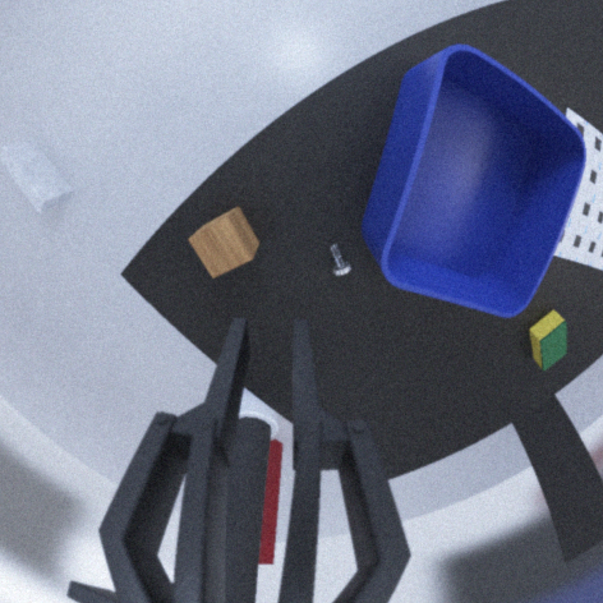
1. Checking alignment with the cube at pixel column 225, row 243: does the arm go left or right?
left
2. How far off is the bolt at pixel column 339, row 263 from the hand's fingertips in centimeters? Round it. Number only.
18
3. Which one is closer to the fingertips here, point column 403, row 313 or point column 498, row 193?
point column 403, row 313
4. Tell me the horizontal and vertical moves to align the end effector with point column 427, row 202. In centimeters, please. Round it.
15 right and 4 up
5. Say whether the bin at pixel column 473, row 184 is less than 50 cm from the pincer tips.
yes
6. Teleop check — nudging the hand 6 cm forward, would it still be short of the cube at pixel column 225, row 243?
yes
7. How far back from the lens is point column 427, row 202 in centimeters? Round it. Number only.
26
